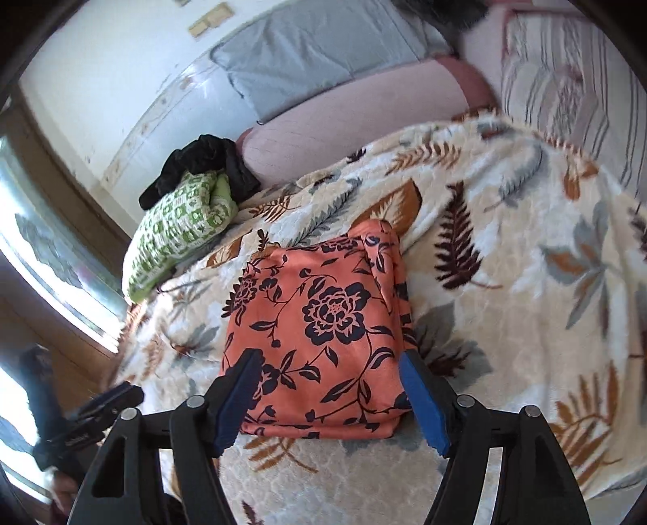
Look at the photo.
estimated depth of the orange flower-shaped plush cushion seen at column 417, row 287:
No orange flower-shaped plush cushion in this image
sensor-to-spot at pixel column 309, row 366 distance:
0.235 m
pixel of the leafy blanket:
column 506, row 226
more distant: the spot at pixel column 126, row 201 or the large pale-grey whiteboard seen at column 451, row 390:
Not in view
